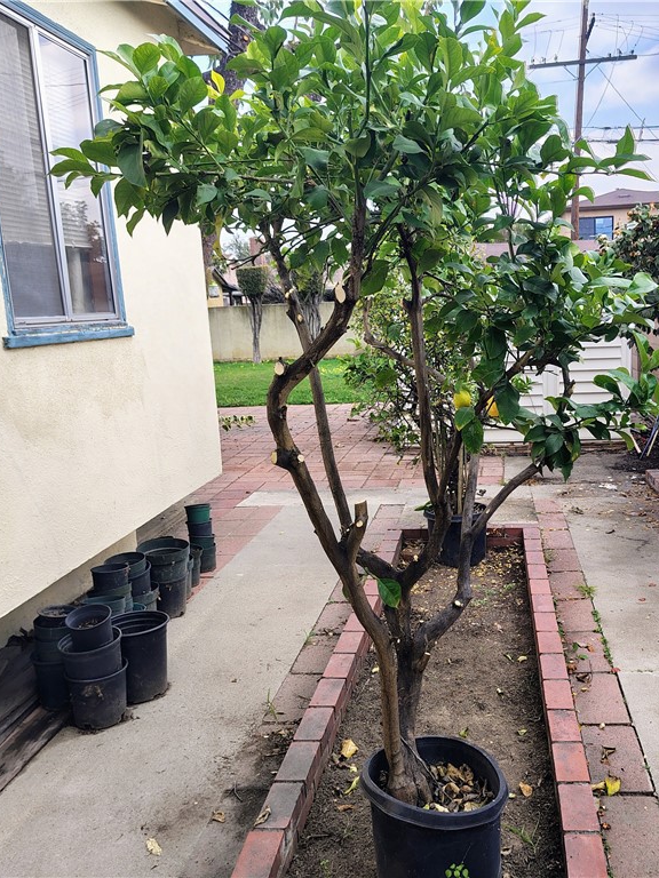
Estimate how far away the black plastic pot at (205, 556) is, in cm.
474.4
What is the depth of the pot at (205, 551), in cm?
474.4
